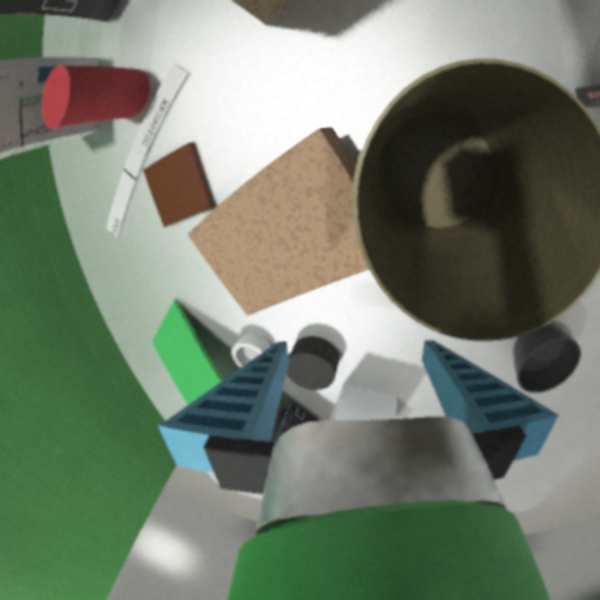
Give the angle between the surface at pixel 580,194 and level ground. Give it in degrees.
Around 90°.
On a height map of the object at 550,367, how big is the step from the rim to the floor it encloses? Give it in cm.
Around 2.4 centimeters.
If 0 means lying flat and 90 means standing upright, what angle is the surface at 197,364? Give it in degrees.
Around 23°.
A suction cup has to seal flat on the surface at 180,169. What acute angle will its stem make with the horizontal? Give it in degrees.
Around 90°.
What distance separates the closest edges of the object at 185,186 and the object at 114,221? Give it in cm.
Around 0.7 centimeters.
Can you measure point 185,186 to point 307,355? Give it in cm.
Around 16.6 centimeters.
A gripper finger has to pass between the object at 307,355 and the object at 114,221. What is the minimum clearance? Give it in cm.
Around 20.7 centimeters.
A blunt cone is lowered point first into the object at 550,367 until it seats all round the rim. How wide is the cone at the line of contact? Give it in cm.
Around 5.8 centimeters.
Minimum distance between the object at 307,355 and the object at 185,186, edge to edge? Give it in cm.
Around 13.2 centimeters.
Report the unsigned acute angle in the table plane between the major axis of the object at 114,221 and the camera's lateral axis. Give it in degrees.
Around 52°.
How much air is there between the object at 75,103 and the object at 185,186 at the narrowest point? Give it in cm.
Around 5.1 centimeters.
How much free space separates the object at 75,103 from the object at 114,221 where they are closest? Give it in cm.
Around 1.0 centimeters.
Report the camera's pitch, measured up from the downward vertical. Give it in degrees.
Around 35°.
